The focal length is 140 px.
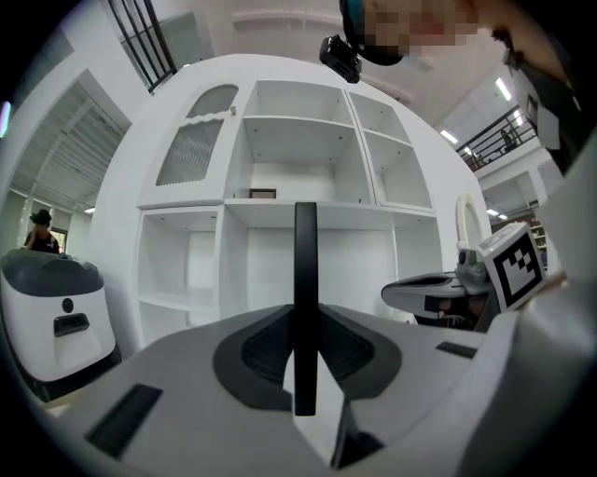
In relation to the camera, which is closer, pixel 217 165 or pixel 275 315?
pixel 275 315

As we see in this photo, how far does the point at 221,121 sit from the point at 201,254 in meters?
0.50

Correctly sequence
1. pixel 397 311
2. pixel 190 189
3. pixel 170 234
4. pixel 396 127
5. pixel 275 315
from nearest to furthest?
1. pixel 275 315
2. pixel 190 189
3. pixel 170 234
4. pixel 397 311
5. pixel 396 127

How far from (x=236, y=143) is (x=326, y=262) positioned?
1.749 feet

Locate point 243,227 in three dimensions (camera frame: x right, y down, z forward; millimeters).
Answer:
(-208, -39, 489)

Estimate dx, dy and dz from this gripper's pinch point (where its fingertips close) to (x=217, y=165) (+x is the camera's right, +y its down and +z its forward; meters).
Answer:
(-0.221, -0.242, 0.196)

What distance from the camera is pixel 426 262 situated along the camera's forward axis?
1.434 ft

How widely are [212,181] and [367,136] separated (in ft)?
1.79

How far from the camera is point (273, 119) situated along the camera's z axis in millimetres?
378

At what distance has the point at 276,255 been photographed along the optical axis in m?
0.56

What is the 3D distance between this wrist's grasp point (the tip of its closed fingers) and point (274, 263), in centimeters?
45.8

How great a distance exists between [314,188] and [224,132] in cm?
41.1

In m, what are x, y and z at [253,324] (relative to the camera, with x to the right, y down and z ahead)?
(-0.025, 0.046, 0.065)

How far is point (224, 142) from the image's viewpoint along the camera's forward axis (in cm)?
32.0

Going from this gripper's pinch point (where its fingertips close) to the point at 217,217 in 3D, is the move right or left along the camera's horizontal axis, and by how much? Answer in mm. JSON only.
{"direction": "left", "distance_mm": 204}

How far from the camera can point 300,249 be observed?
0.333 feet

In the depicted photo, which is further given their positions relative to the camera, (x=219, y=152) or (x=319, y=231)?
(x=319, y=231)

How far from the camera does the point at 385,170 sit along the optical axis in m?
0.62

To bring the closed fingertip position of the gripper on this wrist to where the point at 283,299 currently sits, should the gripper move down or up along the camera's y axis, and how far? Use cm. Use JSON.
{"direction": "down", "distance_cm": 19.1}

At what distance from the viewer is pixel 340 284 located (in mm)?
571

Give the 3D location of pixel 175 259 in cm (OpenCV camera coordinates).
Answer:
(-46.5, 7.8, 41.8)

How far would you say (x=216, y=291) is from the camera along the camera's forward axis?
274mm

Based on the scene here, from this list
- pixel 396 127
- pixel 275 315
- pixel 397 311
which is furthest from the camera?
pixel 396 127

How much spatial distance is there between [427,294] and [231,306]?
1.389ft

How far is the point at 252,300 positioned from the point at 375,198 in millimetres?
563

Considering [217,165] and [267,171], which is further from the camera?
[267,171]

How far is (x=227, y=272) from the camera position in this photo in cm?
32.9
